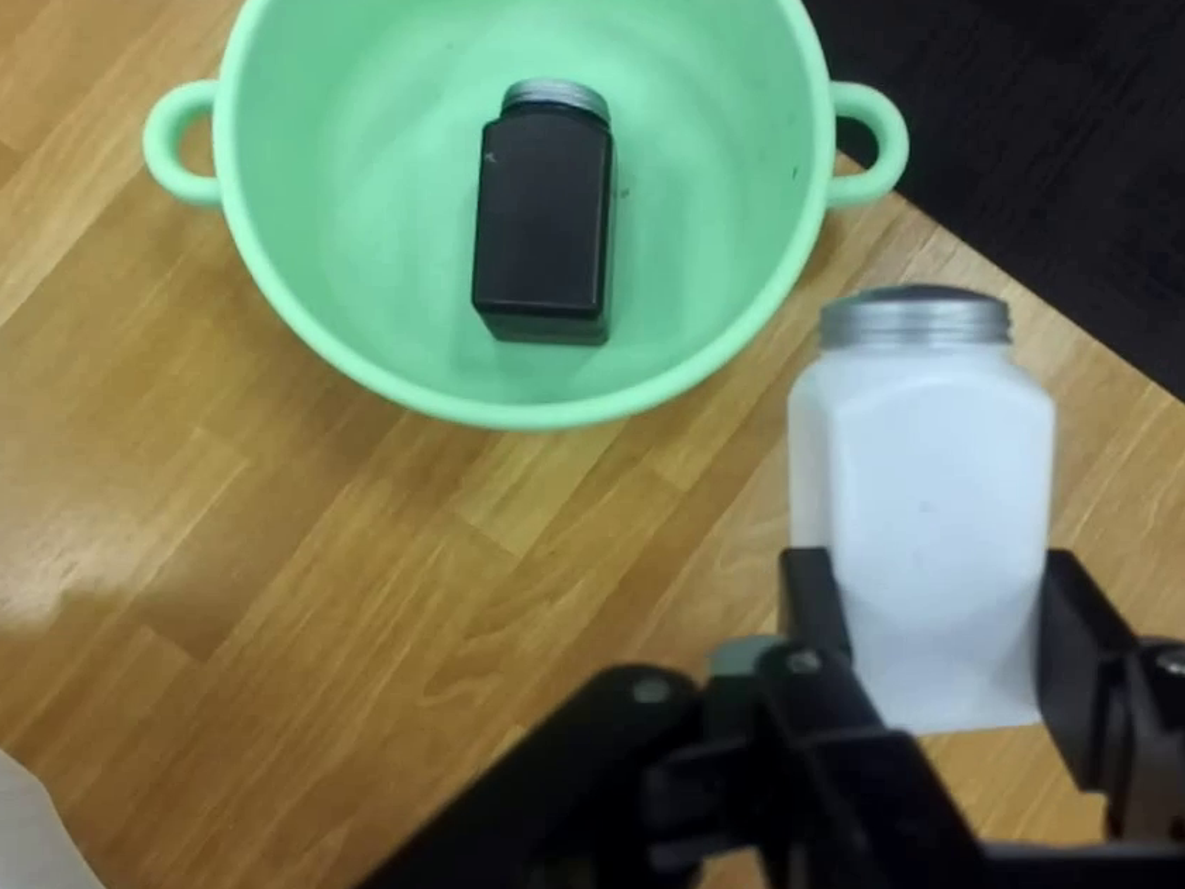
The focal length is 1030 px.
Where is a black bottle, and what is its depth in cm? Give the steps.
Location: (544, 169)
Edges: (539, 341), (547, 81)
Apparent size = √((547 − 539)² + (341 − 81)²) = 260 px
Actual size ≈ 7.1 cm
Distance = focal length × actual size / apparent size = 1030 × 7.1 / 260 = 28.1 cm
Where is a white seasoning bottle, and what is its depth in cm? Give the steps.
Location: (920, 416)
Edges: (791, 509), (1047, 509)
Apparent size = 1047 − 791 = 256 px
Actual size ≈ 4.0 cm
Distance = focal length × actual size / apparent size = 1030 × 4.0 / 256 = 16.1 cm
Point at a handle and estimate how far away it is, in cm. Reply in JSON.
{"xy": [188, 99], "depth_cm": 26.8}
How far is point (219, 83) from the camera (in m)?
0.26
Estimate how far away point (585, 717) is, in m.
0.11
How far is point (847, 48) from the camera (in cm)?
117.5
